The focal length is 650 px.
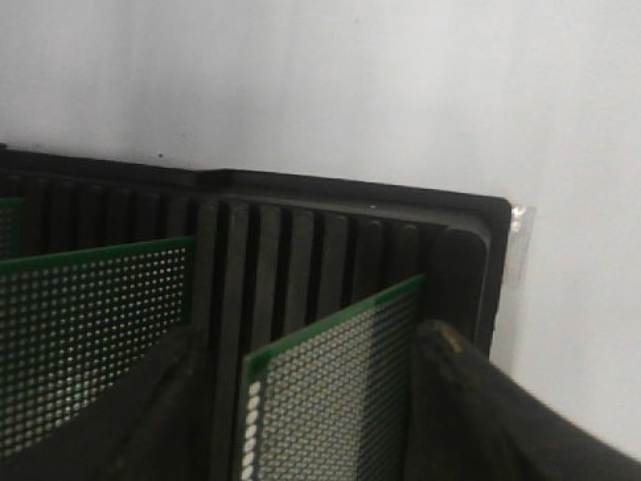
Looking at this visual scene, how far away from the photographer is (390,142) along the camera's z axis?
0.205m

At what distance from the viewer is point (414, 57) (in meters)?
0.202

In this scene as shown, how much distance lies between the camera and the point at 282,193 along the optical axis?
0.205 meters

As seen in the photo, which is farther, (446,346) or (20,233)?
(20,233)

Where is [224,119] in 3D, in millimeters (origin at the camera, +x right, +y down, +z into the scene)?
(-33, -41, 218)

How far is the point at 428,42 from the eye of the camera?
20.1 centimetres

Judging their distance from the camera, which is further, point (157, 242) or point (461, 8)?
point (461, 8)

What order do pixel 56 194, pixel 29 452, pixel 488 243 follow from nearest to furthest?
pixel 29 452, pixel 488 243, pixel 56 194

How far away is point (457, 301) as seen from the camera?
0.171m

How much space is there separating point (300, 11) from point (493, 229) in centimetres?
9.3

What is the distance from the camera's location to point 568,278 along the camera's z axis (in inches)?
7.66

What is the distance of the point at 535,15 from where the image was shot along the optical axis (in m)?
0.193

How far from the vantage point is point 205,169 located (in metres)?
0.210

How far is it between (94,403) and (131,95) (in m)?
0.154

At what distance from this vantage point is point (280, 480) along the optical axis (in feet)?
0.413

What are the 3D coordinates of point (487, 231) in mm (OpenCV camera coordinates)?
(47, -2, 184)

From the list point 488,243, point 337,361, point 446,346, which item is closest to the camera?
point 446,346

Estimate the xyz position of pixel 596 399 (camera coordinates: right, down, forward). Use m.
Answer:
(0.080, 0.046, 0.194)

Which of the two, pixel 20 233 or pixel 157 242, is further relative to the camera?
pixel 20 233

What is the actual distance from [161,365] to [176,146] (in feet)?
0.429

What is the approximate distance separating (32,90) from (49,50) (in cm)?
1.6

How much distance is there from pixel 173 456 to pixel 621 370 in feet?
0.475
